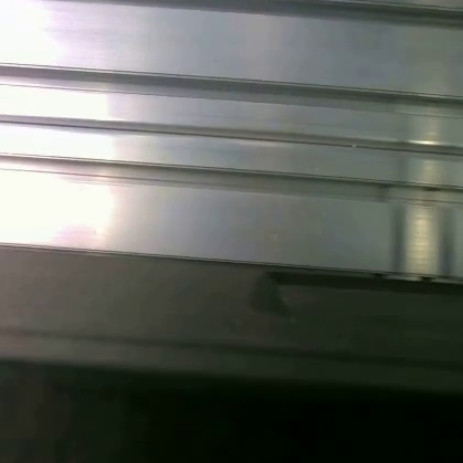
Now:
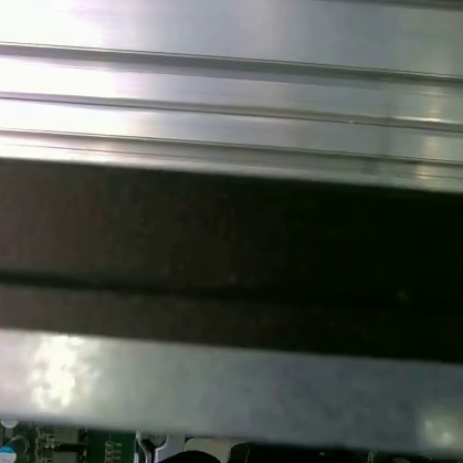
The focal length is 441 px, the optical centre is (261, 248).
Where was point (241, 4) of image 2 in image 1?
[241, 24]
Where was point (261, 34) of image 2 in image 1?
[262, 55]
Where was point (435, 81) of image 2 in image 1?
[446, 103]
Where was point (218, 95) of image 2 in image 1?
[217, 118]
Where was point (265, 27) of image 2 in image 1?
[267, 47]
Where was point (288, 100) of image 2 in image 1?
[291, 122]
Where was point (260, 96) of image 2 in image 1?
[261, 119]
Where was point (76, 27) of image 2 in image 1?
[71, 47]
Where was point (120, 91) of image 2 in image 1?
[116, 113]
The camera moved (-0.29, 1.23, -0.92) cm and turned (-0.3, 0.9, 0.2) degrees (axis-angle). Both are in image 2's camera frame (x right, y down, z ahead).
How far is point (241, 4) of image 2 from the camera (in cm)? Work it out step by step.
Same point in image 1: (241, 24)
Lens distortion: small
Without the rotation = (241, 24) rotated by (0.3, -0.9, -0.2) degrees = (233, 21)
Shift in y = 21 - 4 = 17 px
Pixels from centre = 21 - 248 = -227 px
Depth = (focal length * move down - pixels from centre * move ahead) / shift = (441 * 1.23 - (-227) * (-0.92)) / 17 = (542.43 - 208.84) / 17 = 333.59 / 17 = 19.6 cm
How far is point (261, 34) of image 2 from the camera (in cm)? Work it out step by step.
Same point in image 1: (262, 55)
Lens distortion: small
Without the rotation = (262, 55) rotated by (0.3, -0.9, -0.2) degrees = (254, 52)
Shift in y = 52 - 34 = 18 px
Pixels from centre = 52 - 248 = -196 px
Depth = (focal length * move down - pixels from centre * move ahead) / shift = (441 * 1.23 - (-196) * (-0.92)) / 18 = (542.43 - 180.32) / 18 = 362.11 / 18 = 20.1 cm
